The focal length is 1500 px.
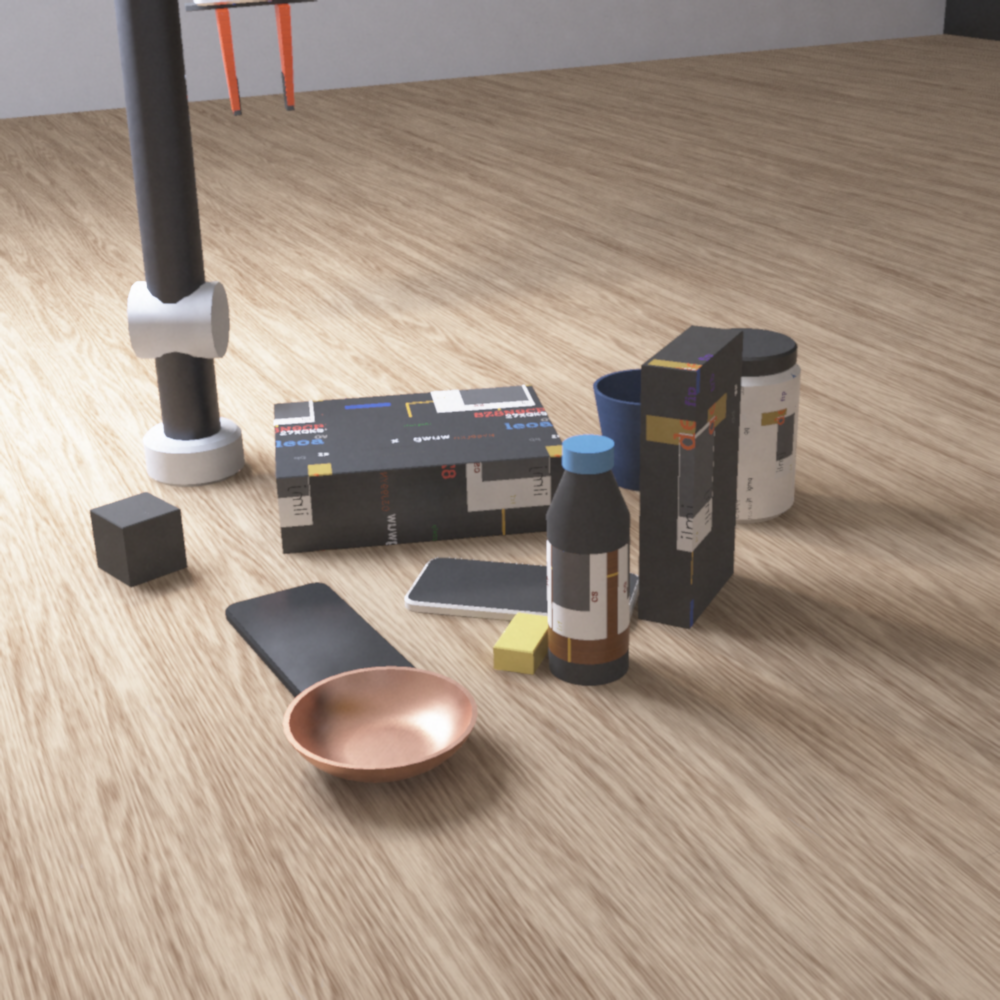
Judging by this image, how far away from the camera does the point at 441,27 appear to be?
11.092 feet

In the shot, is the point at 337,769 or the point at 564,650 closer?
the point at 337,769

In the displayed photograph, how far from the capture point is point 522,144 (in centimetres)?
261.6

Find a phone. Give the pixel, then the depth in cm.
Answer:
(310, 635), 95.4 cm

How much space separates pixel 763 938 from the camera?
0.690m

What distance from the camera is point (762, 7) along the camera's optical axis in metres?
3.722

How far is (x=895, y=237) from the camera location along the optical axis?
1.923m

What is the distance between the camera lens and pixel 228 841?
2.523ft

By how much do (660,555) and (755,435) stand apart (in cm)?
17.3

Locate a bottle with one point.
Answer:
(588, 567)

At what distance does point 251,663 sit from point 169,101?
1.455 feet

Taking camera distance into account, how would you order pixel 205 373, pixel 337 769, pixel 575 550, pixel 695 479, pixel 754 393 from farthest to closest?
pixel 205 373, pixel 754 393, pixel 695 479, pixel 575 550, pixel 337 769

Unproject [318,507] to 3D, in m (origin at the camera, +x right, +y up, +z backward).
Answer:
(-0.131, -0.005, -1.076)

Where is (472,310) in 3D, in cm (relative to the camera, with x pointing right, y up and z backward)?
(-3.1, 21.1, -166.2)

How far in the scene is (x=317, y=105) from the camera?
309.9cm

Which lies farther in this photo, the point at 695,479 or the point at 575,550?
the point at 695,479

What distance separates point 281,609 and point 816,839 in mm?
395

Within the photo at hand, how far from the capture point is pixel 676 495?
0.933 m

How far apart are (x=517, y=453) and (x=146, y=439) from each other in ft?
1.068
